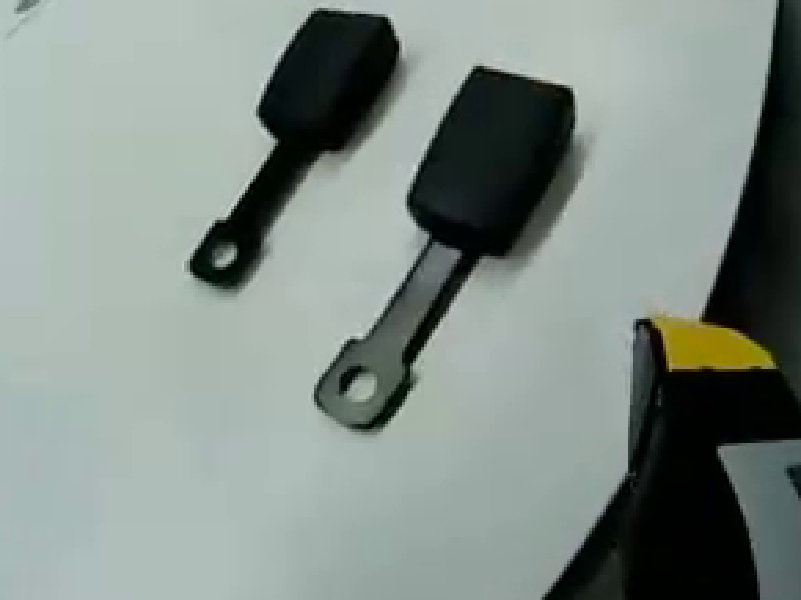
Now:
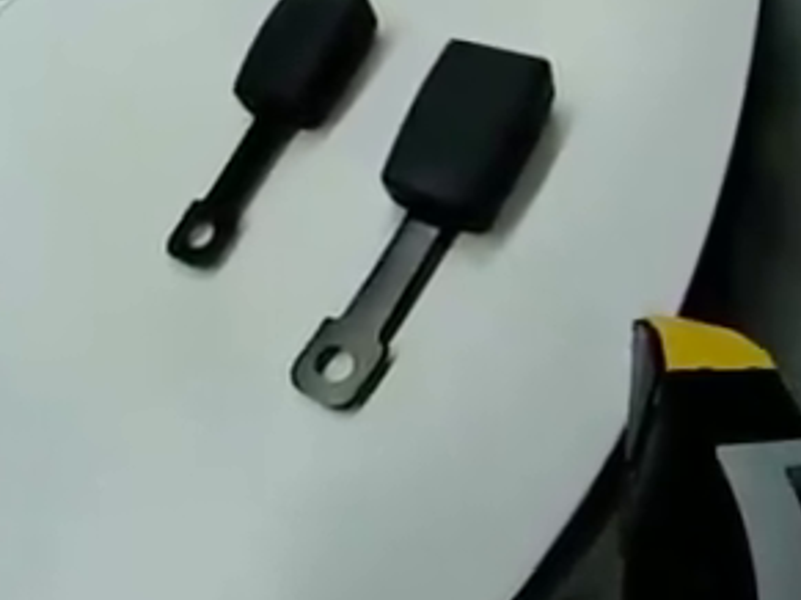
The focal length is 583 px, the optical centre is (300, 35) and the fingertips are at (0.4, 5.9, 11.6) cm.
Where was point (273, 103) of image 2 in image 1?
[297, 126]
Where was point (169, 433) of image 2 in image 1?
[186, 449]
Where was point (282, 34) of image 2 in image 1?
[305, 58]
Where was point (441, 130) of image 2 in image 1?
[465, 156]
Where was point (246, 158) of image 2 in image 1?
[268, 180]
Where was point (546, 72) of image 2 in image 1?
[568, 100]
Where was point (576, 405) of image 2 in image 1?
[592, 426]
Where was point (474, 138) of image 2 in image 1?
[497, 164]
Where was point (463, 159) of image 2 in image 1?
[486, 184]
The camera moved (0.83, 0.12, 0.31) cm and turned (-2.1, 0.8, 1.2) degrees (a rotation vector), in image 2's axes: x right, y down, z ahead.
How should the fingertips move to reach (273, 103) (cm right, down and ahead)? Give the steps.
Same point in image 1: (297, 126)
Lens distortion: small
Without the rotation = (297, 126) rotated by (2.1, -0.8, -1.2) degrees = (291, 104)
Parallax in x = 291 - 273 = 18 px
Pixels from centre = 291 - 300 = -9 px
Depth = (focal length * move right - pixels from centre * move ahead) / parallax = (583 * 0.83 - (-9) * 0.31) / 18 = (483.89 - (-2.79)) / 18 = 486.68 / 18 = 27.0 cm
Right of the camera = (x - centre x) * depth / focal length = (273 - 300) * 27.0 / 583 = -1.3 cm
Down from the camera = (y - centre y) * depth / focal length = (103 - 35) * 27.0 / 583 = 3.1 cm
Offset = (right, down, depth) - fingertips = (-1.3, 3.1, 27.0) - (0.4, 5.9, 11.6) = (-1.7, -2.8, 15.4) cm
Between the fingers? no
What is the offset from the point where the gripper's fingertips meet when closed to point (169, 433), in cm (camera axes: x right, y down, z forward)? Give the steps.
Same point in image 1: (186, 449)
Lens distortion: too large to triangulate
Depth ≈ 18.7 cm
Right of the camera ≈ -5.2 cm
Down from the camera ≈ 15.7 cm
Offset = (right, down, depth) - fingertips = (-5.2, 15.7, 18.7) - (0.4, 5.9, 11.6) = (-5.6, 9.8, 7.1) cm
Between the fingers? no
